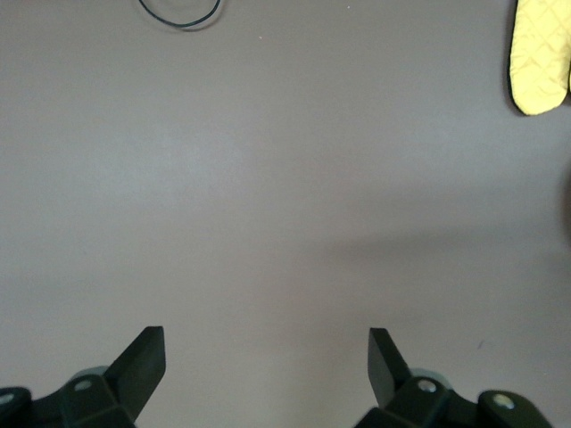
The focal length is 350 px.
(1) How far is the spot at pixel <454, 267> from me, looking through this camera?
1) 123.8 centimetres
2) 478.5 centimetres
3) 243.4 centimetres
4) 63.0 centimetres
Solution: 4
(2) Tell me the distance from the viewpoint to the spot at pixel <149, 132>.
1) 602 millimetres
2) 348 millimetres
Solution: 1
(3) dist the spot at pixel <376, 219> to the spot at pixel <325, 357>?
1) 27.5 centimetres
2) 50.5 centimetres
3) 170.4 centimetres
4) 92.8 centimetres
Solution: 1
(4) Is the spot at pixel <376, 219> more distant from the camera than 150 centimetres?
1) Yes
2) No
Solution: 2
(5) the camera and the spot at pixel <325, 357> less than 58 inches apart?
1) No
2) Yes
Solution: 2
